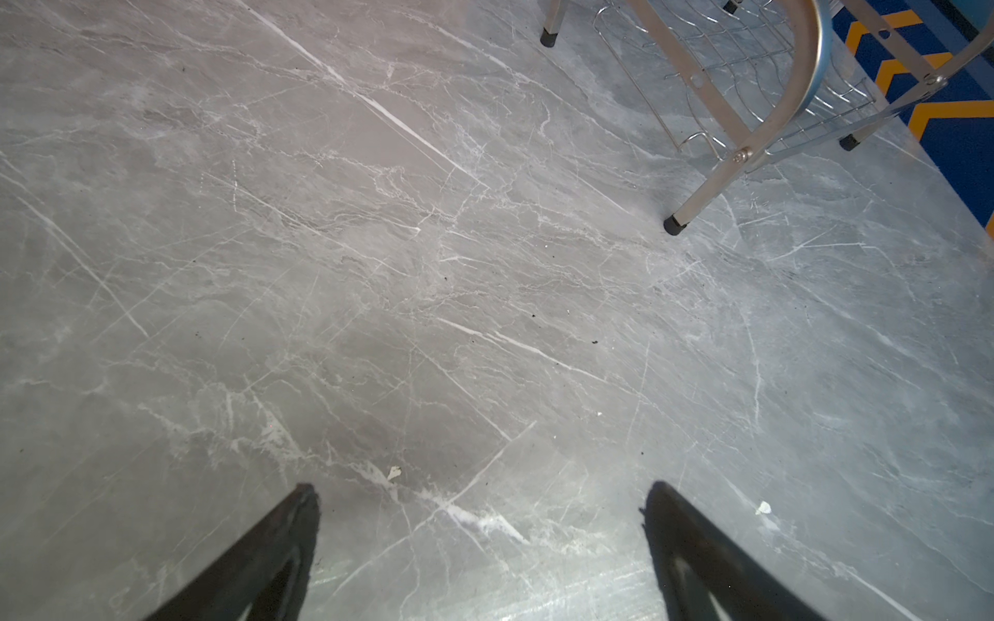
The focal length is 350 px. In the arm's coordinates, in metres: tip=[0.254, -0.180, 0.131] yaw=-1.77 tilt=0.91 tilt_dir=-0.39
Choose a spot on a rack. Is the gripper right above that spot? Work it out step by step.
Rack: at (700, 200)
Where the gripper would land: (439, 485)
Gap right in the image ≈ 0.191 m
Gap up in the image ≈ 0.190 m
Image right, in the arm's axes = (cos(yaw), sin(yaw)) = (cos(-1.77), sin(-1.77)) = (-0.198, -0.980)
Image up, in the arm's axes = (-sin(yaw), cos(yaw)) = (0.980, -0.198)
Move = gap right * image right + gap up * image up = 0.191 * (-0.198, -0.980) + 0.190 * (0.980, -0.198) = (0.148, -0.225) m
Goal = tip + move = (0.254, -0.180) + (0.148, -0.225) = (0.402, -0.405) m
Distance to move = sqrt(0.148^2 + (-0.225)^2) = 0.269 m
Lined up (within 0.02 m)? 0.269 >= 0.02, so no
